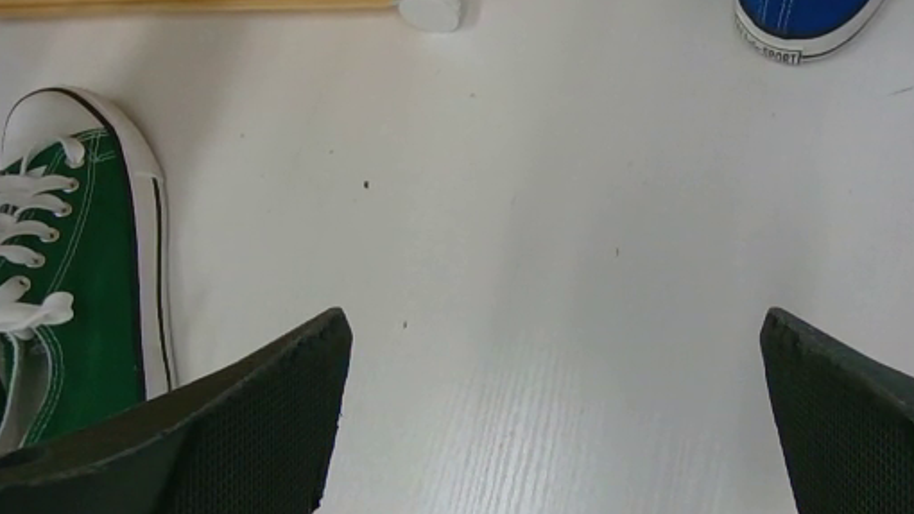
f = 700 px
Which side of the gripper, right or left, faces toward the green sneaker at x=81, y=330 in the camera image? left
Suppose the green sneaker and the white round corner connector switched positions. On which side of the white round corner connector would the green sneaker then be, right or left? right
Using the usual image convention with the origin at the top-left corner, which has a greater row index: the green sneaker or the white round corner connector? the green sneaker
